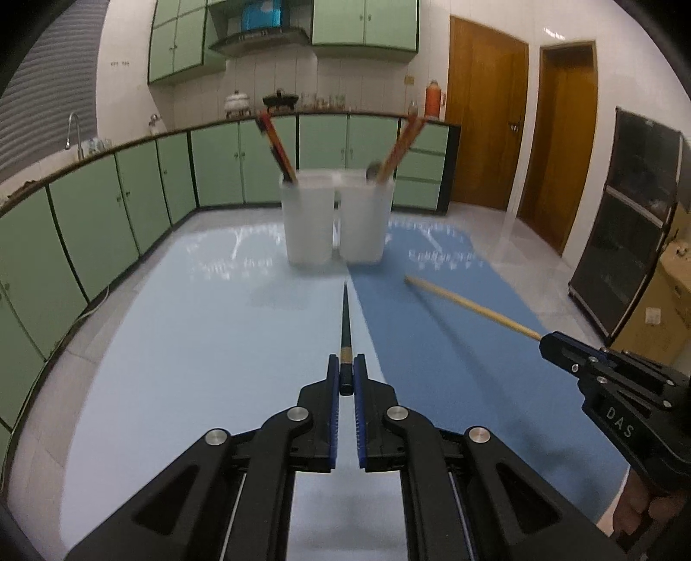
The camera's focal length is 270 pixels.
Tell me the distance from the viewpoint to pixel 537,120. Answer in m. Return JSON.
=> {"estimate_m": 1.66}
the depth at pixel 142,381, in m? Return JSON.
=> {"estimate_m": 0.20}
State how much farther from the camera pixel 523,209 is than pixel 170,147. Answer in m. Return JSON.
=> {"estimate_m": 0.84}
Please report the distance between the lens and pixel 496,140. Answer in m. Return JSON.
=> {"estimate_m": 2.00}
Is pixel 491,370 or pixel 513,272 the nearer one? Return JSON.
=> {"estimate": "pixel 491,370"}
